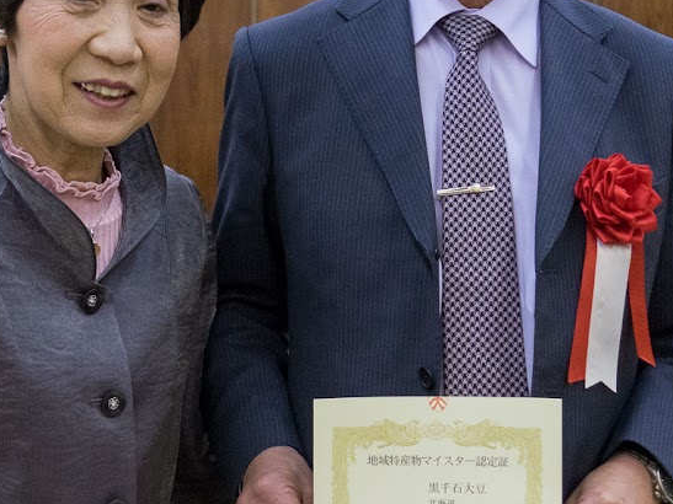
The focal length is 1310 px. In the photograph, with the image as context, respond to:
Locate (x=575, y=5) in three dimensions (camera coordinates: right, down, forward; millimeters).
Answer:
(247, -255, 1349)

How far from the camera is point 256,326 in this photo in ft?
4.32

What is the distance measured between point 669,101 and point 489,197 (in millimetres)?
223

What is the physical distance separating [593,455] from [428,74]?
0.41 meters

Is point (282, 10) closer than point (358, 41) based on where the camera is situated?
No

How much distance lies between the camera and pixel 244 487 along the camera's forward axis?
1214 mm

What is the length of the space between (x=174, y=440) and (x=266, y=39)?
0.42 meters

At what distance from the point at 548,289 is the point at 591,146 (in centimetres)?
15

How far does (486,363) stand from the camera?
4.02 feet

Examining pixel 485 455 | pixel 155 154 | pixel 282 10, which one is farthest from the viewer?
pixel 282 10

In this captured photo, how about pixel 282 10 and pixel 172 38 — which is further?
pixel 282 10

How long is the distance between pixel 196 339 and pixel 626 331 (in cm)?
42

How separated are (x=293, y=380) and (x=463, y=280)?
0.20 m

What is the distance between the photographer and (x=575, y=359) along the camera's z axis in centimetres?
121

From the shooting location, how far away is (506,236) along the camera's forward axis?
4.07ft

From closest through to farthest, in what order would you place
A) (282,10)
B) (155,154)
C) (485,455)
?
(485,455)
(155,154)
(282,10)

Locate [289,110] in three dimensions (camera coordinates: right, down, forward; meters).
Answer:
(-0.05, -0.14, 1.31)

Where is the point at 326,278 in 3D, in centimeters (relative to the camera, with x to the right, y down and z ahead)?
(-1, 3, 124)

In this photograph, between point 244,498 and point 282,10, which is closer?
point 244,498

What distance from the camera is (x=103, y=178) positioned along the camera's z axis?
127 cm

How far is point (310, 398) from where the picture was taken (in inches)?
49.5

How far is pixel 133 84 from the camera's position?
1.18 metres

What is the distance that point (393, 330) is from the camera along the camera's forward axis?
48.0 inches
